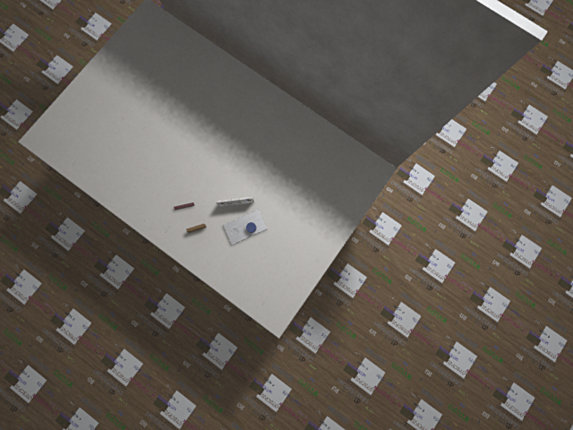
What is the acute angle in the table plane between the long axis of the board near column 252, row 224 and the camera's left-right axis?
25 degrees
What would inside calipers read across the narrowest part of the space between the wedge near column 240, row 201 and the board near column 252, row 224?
2.7 centimeters
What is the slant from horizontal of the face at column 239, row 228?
5 degrees
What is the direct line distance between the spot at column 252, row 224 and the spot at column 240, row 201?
8.3 centimeters
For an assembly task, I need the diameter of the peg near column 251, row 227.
3.1 centimeters
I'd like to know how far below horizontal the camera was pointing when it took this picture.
81 degrees
